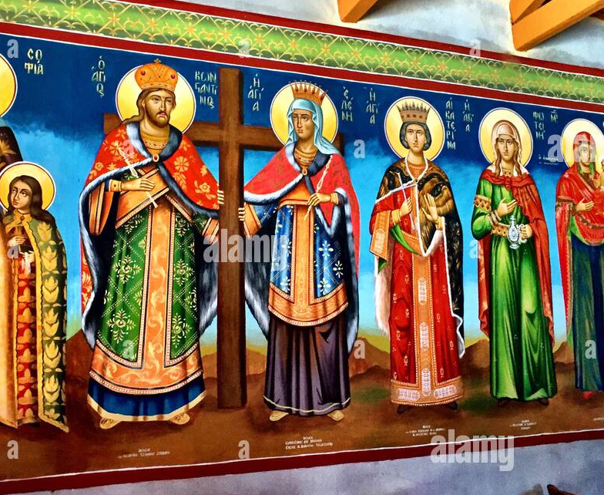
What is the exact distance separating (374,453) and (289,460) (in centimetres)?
48

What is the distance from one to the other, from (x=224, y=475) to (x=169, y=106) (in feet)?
5.96

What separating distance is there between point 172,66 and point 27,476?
6.70 ft

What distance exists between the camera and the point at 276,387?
2.68 meters

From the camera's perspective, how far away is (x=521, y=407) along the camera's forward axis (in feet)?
10.7

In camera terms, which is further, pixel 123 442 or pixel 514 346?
pixel 514 346

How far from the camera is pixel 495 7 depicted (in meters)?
3.68

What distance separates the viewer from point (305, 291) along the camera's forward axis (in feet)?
9.29

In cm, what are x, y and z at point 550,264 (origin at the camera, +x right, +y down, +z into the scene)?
(151, 11, 352)

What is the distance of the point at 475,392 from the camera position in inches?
124

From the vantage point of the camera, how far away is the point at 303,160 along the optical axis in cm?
296

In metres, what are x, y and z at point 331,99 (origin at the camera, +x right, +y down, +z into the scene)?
(0.15, -0.81, 3.09)

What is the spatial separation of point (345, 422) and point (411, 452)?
42 centimetres

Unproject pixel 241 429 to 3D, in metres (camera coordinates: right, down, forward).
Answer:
(-0.30, 0.89, 2.58)

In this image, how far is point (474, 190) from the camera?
3.37 metres

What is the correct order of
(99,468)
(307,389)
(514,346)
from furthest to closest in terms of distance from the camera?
(514,346)
(307,389)
(99,468)

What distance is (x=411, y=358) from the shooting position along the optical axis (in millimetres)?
3004

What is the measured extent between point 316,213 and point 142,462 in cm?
152

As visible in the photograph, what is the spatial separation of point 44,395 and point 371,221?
188 cm

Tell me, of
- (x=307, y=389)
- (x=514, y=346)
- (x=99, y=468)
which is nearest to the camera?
(x=99, y=468)

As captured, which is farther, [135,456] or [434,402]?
[434,402]

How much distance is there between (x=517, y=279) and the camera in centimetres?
339

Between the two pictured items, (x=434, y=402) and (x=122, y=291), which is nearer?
(x=122, y=291)
